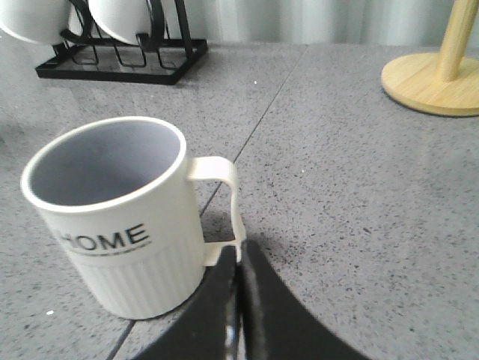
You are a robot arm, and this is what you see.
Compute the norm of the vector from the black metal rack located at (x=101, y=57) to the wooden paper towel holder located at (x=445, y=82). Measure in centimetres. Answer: 47.4 centimetres.
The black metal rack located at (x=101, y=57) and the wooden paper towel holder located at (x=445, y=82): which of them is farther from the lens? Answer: The black metal rack.
